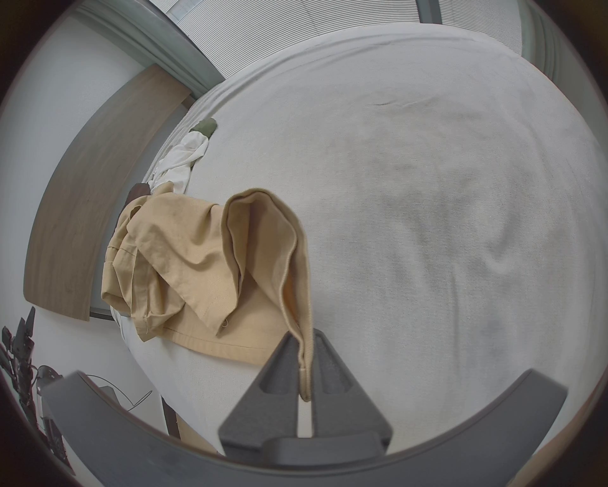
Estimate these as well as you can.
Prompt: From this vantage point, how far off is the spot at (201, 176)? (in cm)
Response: 27

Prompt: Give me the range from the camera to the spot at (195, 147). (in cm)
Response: 30

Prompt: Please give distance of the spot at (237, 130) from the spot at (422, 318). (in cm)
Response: 39

